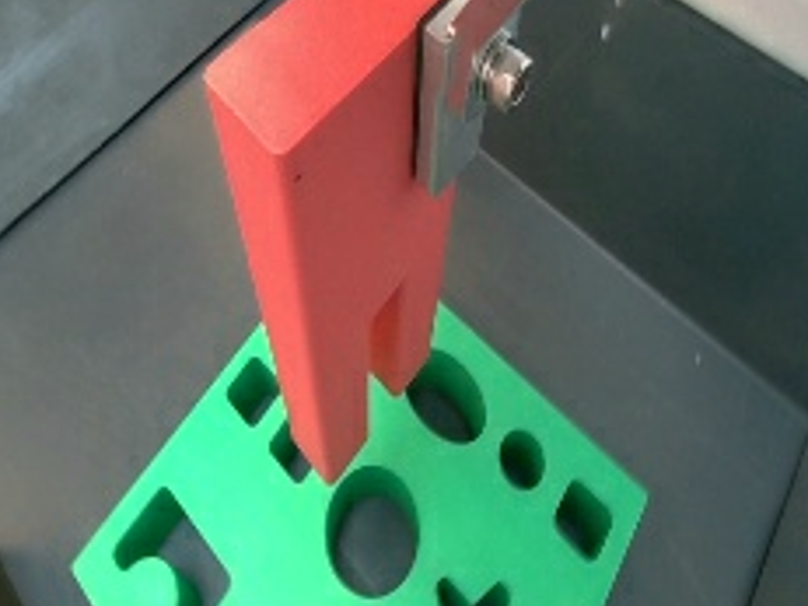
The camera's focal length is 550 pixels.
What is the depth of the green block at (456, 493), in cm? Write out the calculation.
Actual span ≈ 29.1 cm
Opposite edges: (131, 493), (641, 493)
Span in the image = 641 - 131 = 510 px
Depth = focal length * actual span / span in the image = 550 * 29.1 / 510 = 31.4 cm
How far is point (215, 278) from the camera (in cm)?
42.9
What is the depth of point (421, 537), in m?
0.30
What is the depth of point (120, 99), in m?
0.49
